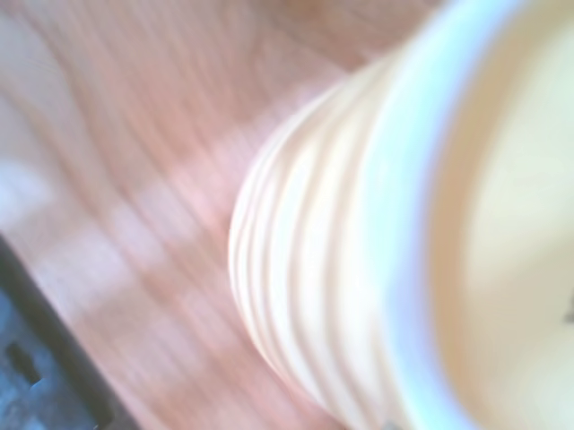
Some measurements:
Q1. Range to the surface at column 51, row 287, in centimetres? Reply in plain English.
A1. In this image, the depth of the surface at column 51, row 287 is roughly 23.3 centimetres.

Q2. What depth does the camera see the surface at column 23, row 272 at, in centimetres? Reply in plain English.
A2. From where the picture was taken, the surface at column 23, row 272 is about 23.1 centimetres away.

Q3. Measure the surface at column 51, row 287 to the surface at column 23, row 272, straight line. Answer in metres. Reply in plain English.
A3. The estimated distance from the surface at column 23, row 272 to the surface at column 51, row 287 is 0.013 metres.

